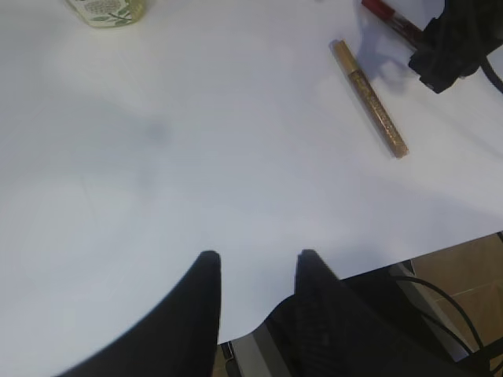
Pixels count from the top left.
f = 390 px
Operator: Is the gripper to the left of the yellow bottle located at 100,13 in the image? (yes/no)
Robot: no
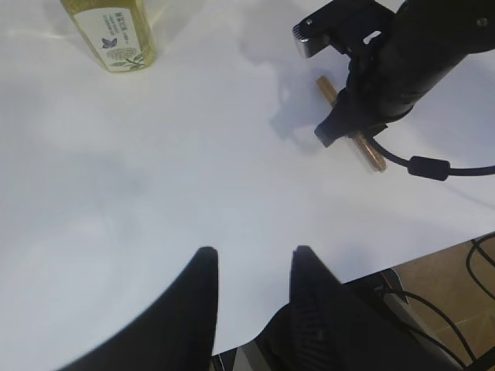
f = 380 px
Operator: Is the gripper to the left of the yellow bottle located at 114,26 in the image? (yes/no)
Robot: no
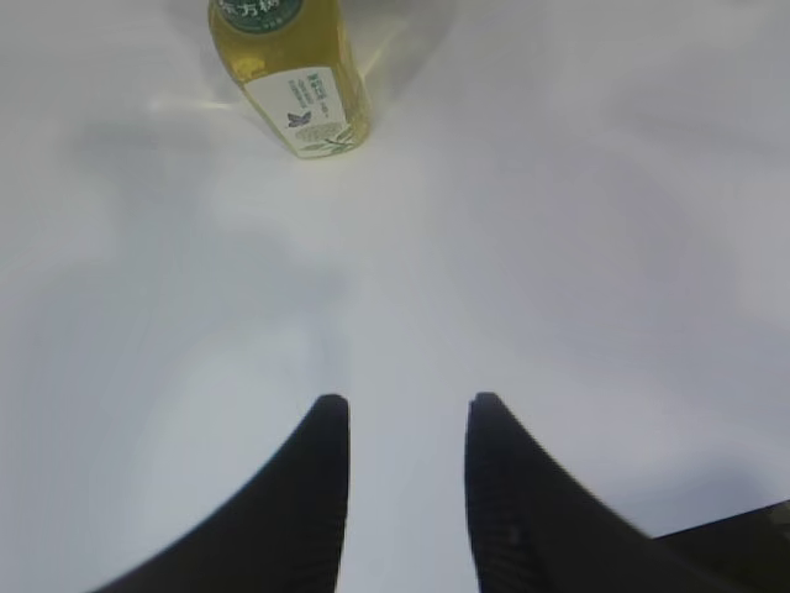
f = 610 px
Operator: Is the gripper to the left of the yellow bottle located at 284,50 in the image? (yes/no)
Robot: no
